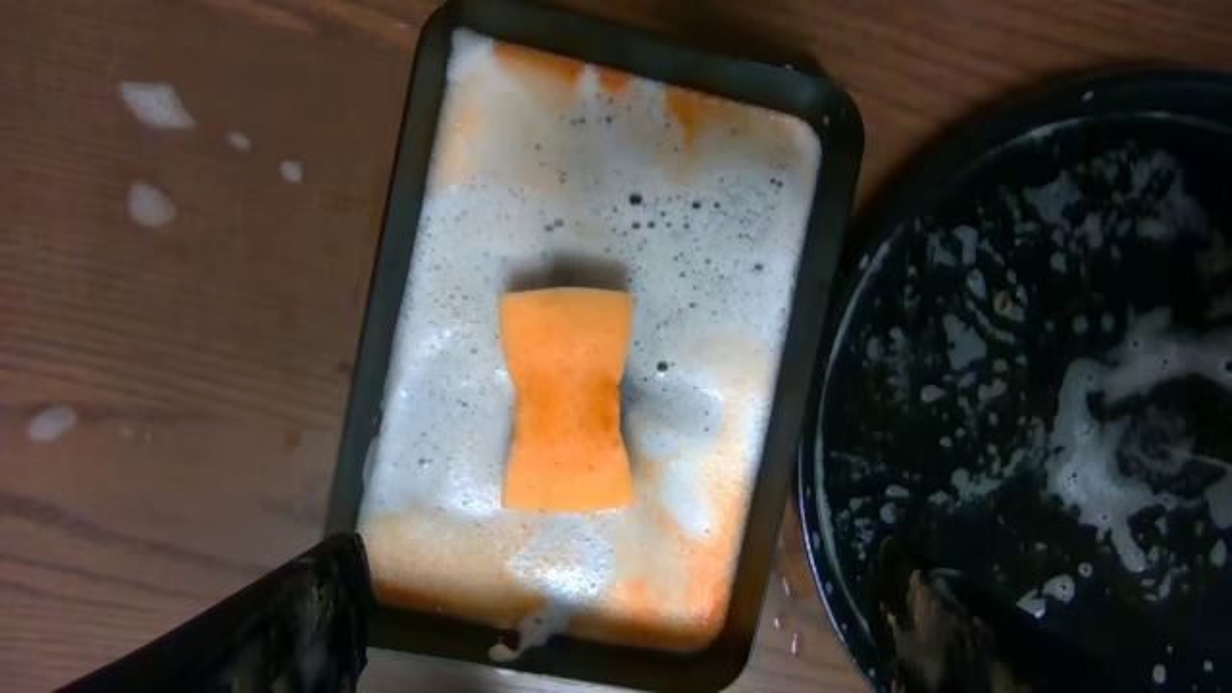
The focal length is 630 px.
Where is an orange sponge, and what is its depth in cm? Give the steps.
Pixel: (568, 401)
Edges: (565, 287), (567, 512)
Size in pixels = √((567 − 565)² + (512 − 287)²) = 225 px
Physical size ≈ 9.6 cm
Distance from the camera = focal length × physical size ÷ size in pixels = 630 × 9.6 ÷ 225 = 26.9 cm
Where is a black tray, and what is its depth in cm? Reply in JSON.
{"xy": [1019, 385], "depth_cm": 30.7}
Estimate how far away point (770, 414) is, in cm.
29.5
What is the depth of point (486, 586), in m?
0.29
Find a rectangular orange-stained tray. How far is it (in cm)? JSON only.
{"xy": [824, 289], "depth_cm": 29.1}
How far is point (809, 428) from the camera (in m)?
0.30
